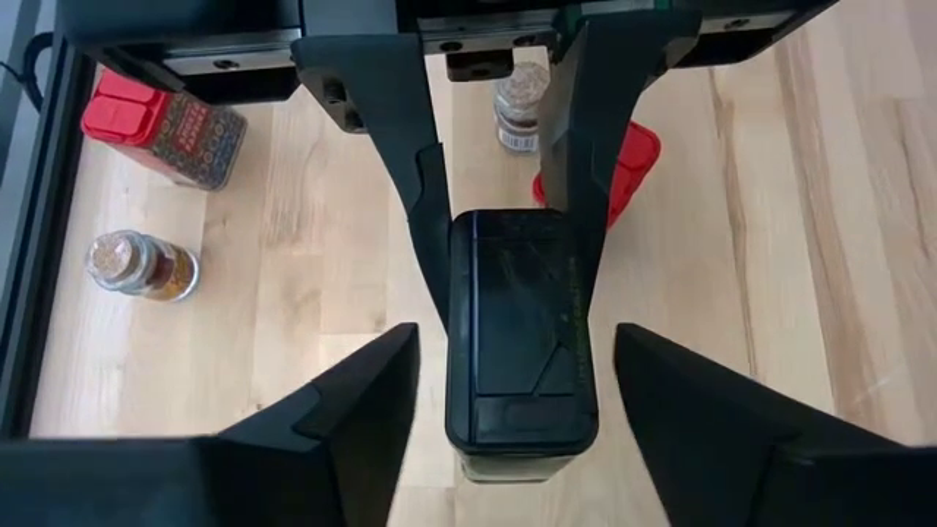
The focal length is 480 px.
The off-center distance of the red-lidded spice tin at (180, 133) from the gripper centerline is 202 mm left.
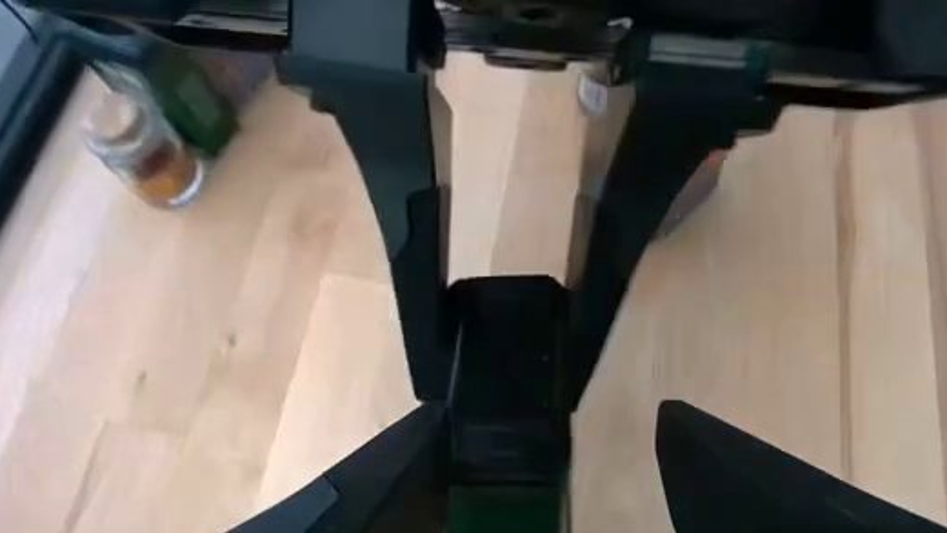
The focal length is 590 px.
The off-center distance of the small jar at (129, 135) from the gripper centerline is 204 mm left.
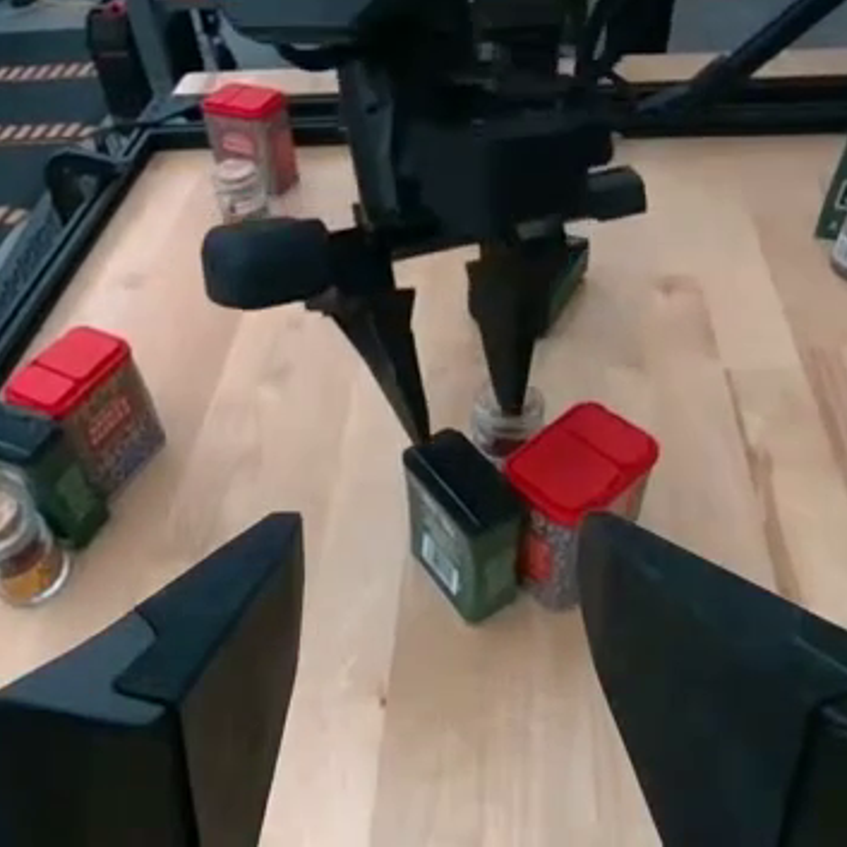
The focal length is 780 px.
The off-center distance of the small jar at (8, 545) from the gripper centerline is 191 mm left.
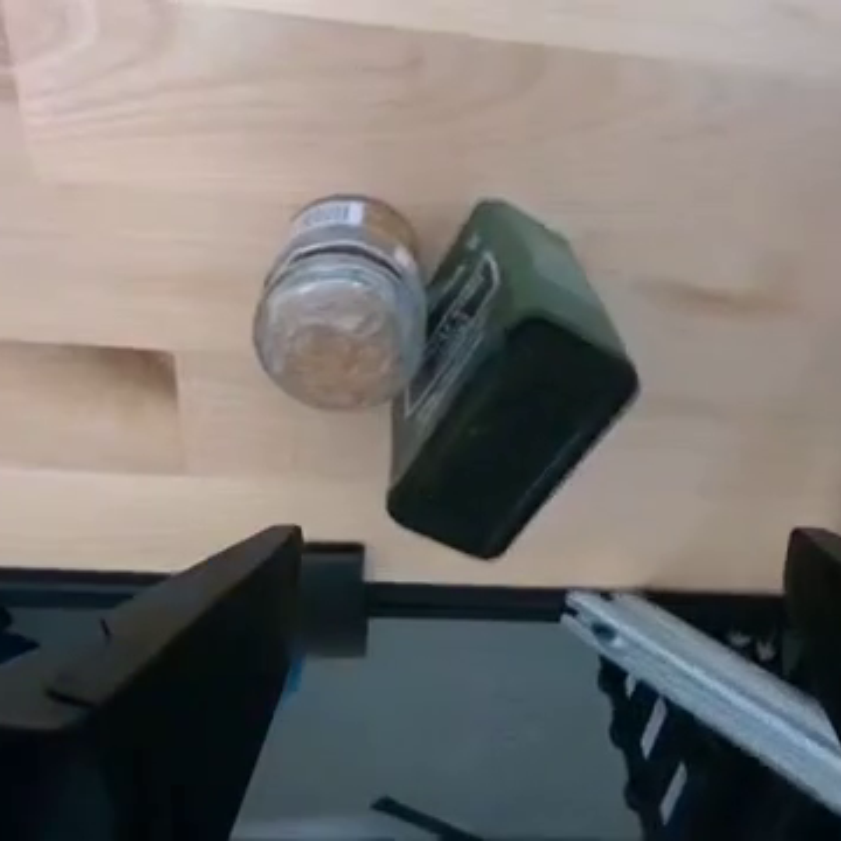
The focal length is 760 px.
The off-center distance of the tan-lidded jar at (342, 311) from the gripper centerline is 39 mm left.
